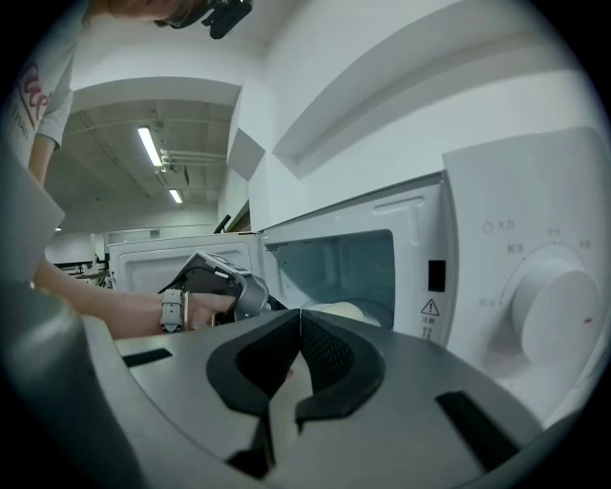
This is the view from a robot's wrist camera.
So how far away from us is the spot at pixel (188, 298) in this picture, in inches?
Answer: around 4.6 inches
How far is the spot at pixel (283, 260) from the spot at pixel (188, 298), in inches?
Answer: around 10.2 inches
Depth to the spot at pixel (216, 171), please. Answer in inches.
Answer: around 127.0 inches
What's the depth of the spot at pixel (283, 260) in this frame, in inches?
Answer: around 14.5 inches
For the spot at pixel (228, 158) and the spot at pixel (276, 234), how much farther from the camera is the first, in inches?
Answer: around 22.9 inches
How far does the spot at pixel (236, 344) lie from the point of view of this shot, in inches?
Answer: around 2.2 inches
Depth to the spot at pixel (346, 341), please. Answer in inches.
Answer: around 2.6 inches
